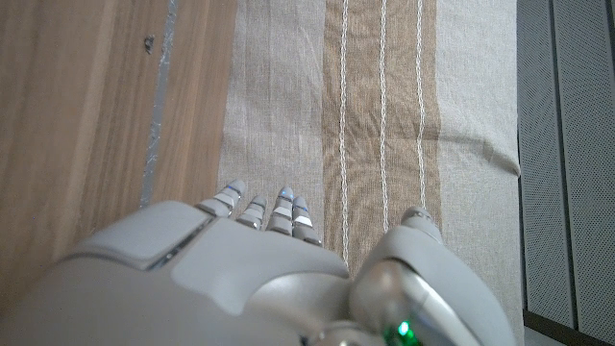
| estimated depth of pixel (x=377, y=122) | 55.3 centimetres |
| Euclidean pixel (x=162, y=82)–pixel (x=377, y=122) | 46.1 centimetres |
| which nearer pixel (x=517, y=262) or pixel (x=162, y=82) | pixel (x=162, y=82) |
| greater camera distance (pixel (x=515, y=257), pixel (x=140, y=176)) | pixel (x=515, y=257) |
| distance from camera to pixel (x=492, y=258) | 58.5 centimetres |
| pixel (x=273, y=135) depth from viewpoint | 51.9 centimetres |
